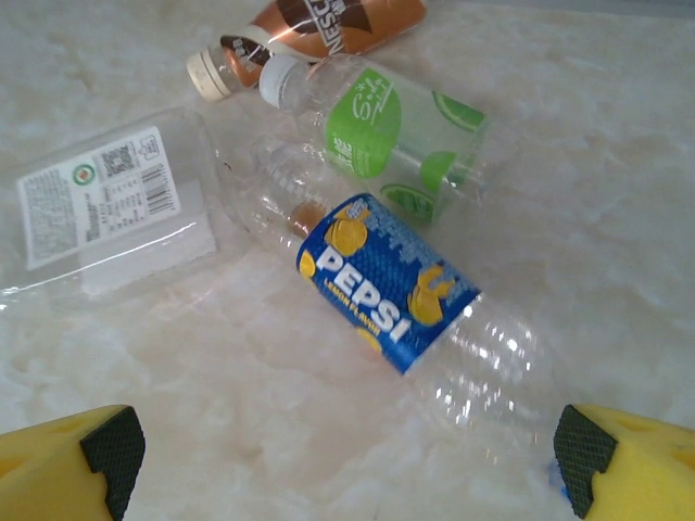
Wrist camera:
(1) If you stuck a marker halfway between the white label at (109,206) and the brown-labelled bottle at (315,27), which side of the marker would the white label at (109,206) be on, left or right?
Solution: Left.
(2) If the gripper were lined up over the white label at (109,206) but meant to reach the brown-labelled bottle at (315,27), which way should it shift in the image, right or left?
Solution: Right.
